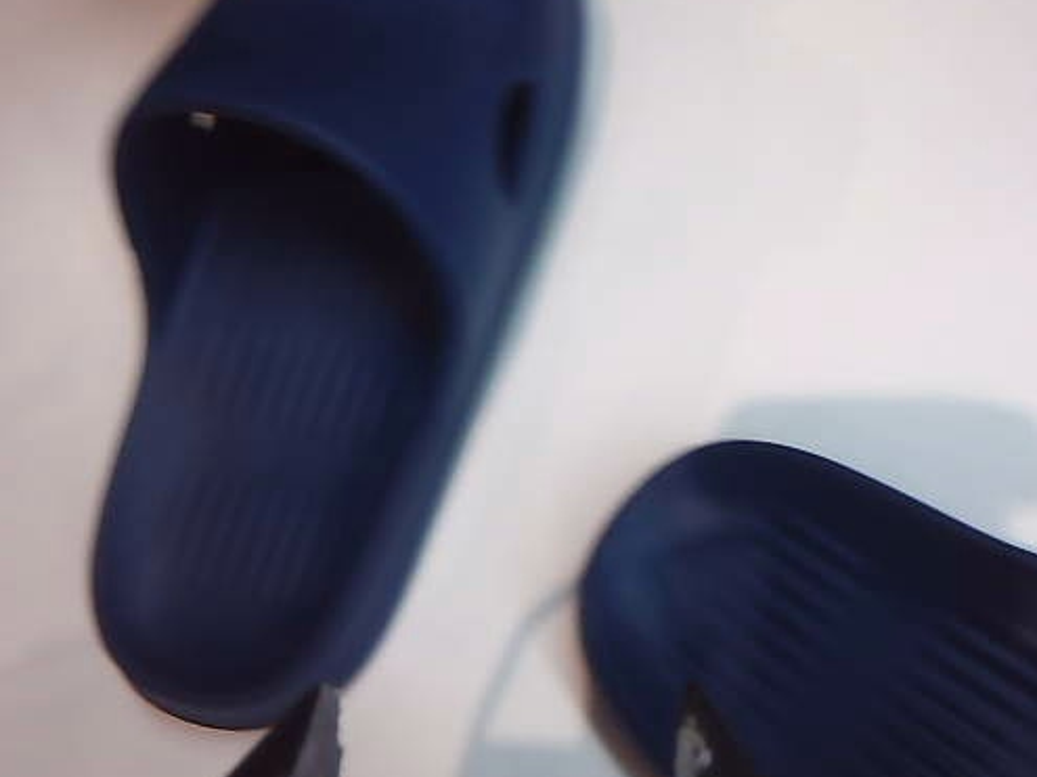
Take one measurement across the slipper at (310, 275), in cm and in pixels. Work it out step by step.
Actual size ≈ 12.4 cm
Endpoints: (121, 204), (496, 345)
Apparent size = √((496 − 121)² + (345 − 204)²) = 401 px
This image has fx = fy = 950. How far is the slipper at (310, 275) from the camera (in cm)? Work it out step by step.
Depth = focal length × actual size ÷ apparent size = 950 × 12.4 ÷ 401 = 29.4 cm
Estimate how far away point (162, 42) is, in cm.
42.5
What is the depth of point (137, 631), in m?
0.269
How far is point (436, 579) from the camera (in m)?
0.281
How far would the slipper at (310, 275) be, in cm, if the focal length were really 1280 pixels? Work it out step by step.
Depth = focal length × actual size ÷ apparent size = 1280 × 12.4 ÷ 401 = 39.6 cm
